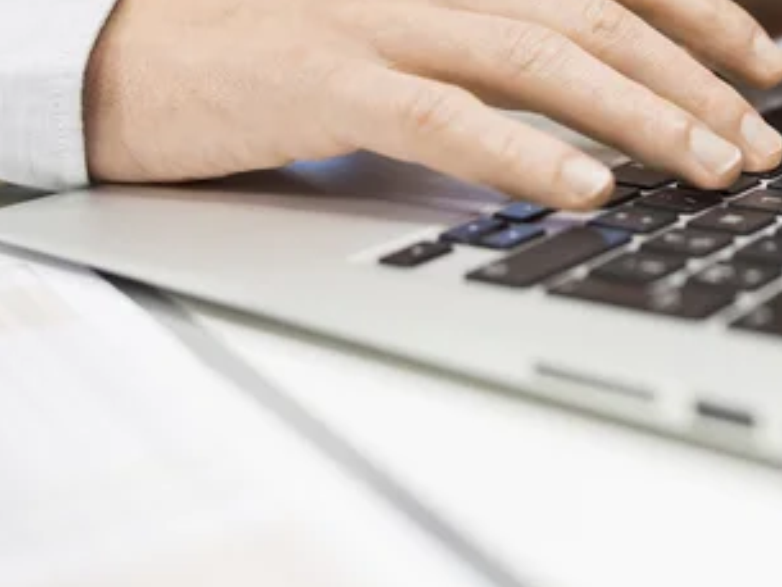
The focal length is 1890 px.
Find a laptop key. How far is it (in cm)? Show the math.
Position in the image: (649, 298)
Endpoints: (552, 290), (729, 303)
Size in the image = sqrt((729 - 552)^2 + (303 - 290)^2) = 177 px
Physical size: about 3.5 cm
Distance = focal length * physical size / size in the image = 1890 * 3.5 / 177 = 37.4 cm
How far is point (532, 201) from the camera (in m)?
0.439
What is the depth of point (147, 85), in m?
0.492
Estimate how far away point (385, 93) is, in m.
0.459
